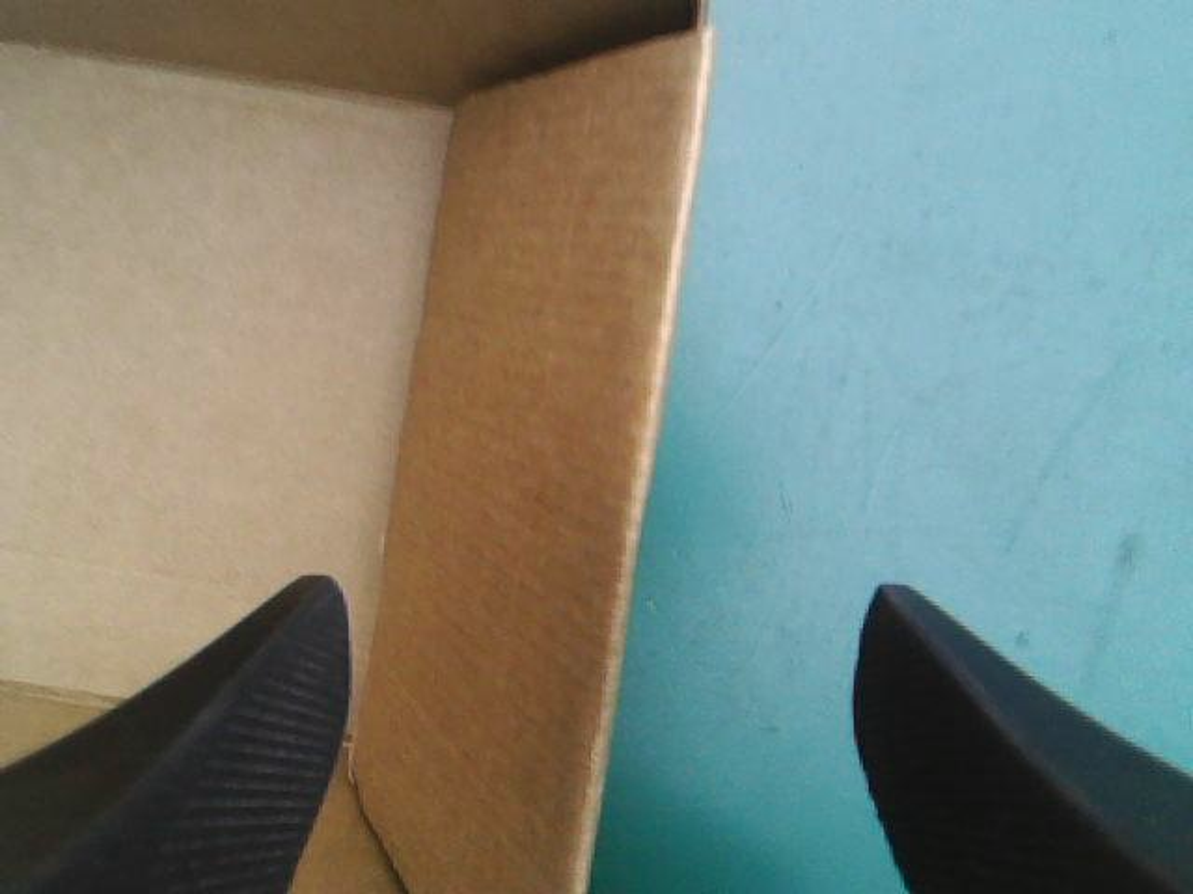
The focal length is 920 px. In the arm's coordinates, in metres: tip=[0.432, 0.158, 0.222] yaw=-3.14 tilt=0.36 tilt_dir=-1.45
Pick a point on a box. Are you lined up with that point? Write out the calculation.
Box: at (321, 241)
Spot straight below the gripper: (607, 608)
Error right in the image ≈ -0.082 m
Error up in the image ≈ 0.075 m
Image right, in the arm's axes = (cos(yaw), sin(yaw)) = (cos(-3.14), sin(-3.14)) = (-1.000, -0.002)
Image up, in the arm's axes = (-sin(yaw), cos(yaw)) = (0.002, -1.000)
Move = error right · image right + error up · image up = -0.082 · (-1.000, -0.002) + 0.075 · (0.002, -1.000) = (0.082, -0.075) m
Goal = tip + move = (0.432, 0.158) + (0.082, -0.075) = (0.514, 0.083) m
Length of the move = √(0.082² + (-0.075)²) = 0.111 m
Lined up (within 0.02 m)? 0.111 ≥ 0.02, so no
